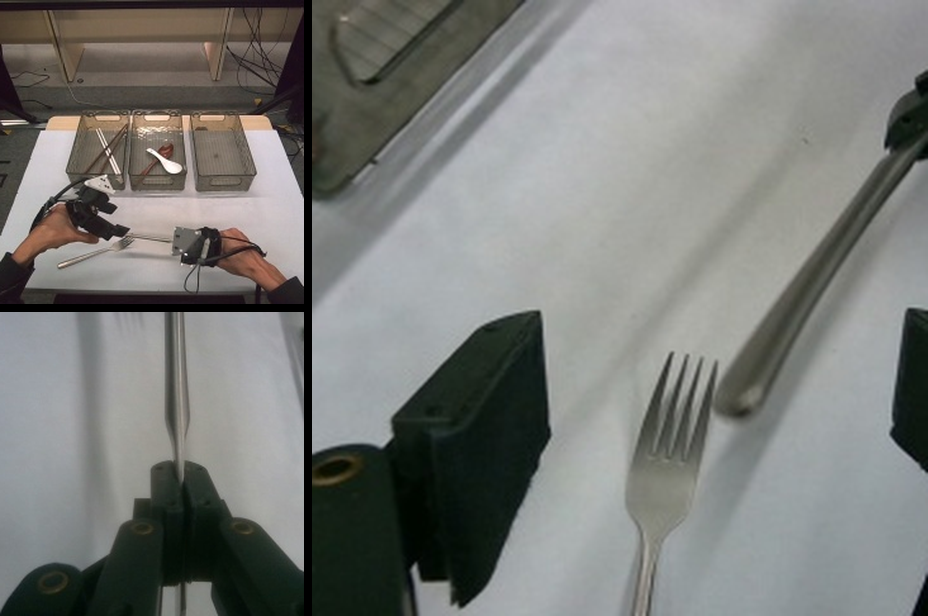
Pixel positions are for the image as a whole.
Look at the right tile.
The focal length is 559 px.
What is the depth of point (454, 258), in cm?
21.2
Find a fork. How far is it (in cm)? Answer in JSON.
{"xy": [669, 450], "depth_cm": 20.2}
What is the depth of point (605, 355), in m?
0.210
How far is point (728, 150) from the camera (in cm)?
24.7
